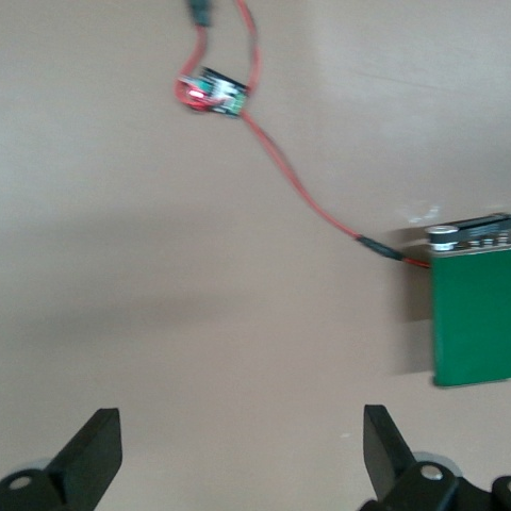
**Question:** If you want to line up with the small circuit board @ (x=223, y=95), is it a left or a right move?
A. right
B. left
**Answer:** B

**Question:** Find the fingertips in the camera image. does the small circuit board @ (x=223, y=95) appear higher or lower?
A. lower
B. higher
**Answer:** B

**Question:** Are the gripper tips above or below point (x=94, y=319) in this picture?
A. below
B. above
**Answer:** A

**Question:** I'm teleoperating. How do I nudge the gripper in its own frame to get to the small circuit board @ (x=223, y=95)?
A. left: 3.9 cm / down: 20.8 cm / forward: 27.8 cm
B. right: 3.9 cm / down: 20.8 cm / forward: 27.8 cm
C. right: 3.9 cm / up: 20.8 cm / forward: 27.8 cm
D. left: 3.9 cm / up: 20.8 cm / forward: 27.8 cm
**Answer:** D

